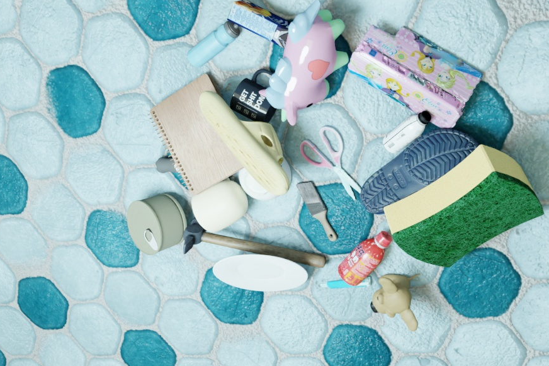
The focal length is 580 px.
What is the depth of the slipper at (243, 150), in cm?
114.5
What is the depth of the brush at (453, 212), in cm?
107.4
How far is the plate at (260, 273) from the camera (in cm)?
128.0
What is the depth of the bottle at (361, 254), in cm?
123.3
